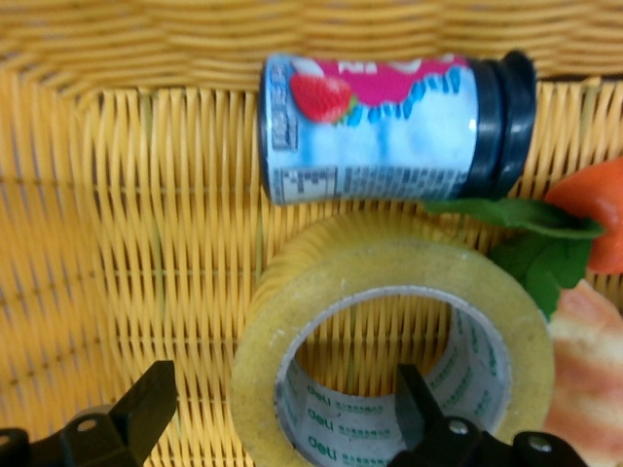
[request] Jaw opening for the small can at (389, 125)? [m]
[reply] 0.042 m
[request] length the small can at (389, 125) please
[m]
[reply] 0.081 m
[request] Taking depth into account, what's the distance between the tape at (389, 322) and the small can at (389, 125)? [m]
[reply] 0.102 m
